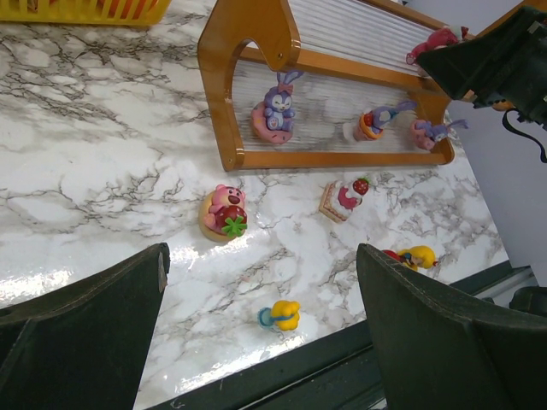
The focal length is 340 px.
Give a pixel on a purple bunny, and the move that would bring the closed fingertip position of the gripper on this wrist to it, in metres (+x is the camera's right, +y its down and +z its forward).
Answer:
(275, 110), offset (0.006, -0.143, 0.274)

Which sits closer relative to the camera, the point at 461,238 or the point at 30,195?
the point at 30,195

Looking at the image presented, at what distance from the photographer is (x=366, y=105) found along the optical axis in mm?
623

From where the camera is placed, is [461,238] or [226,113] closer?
[226,113]

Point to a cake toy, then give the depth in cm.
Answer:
[344, 196], 45.1 cm

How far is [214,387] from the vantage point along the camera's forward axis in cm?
33.2

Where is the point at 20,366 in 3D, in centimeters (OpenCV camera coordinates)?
(-4.9, 3.0, 6.4)

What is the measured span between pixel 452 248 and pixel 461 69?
14.08 inches

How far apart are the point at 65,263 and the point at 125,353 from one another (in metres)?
0.237

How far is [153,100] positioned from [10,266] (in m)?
0.228

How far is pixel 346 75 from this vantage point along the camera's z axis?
1.135 feet

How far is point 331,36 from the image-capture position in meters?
0.365

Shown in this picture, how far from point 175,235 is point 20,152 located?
162 millimetres

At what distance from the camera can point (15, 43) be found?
0.336m

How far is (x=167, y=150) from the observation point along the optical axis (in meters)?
0.386

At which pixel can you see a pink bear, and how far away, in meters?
[224, 213], 0.348 meters

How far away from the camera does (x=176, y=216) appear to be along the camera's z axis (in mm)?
366

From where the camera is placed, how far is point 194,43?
45.8 cm

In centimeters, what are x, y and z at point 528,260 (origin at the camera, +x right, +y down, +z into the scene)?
(55.7, 11.2, 72.9)

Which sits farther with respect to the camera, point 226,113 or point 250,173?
point 250,173

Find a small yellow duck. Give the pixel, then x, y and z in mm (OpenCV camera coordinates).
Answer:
(281, 315), at (6, 109, 342)
